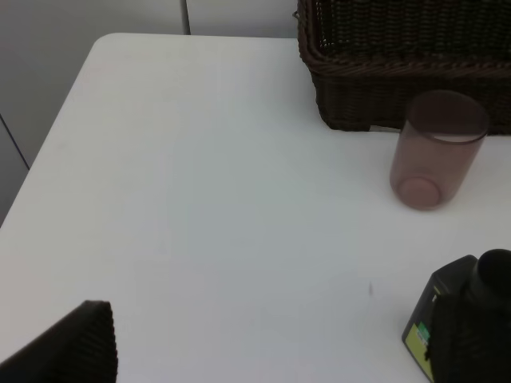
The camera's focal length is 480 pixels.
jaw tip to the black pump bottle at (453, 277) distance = 0.21 meters
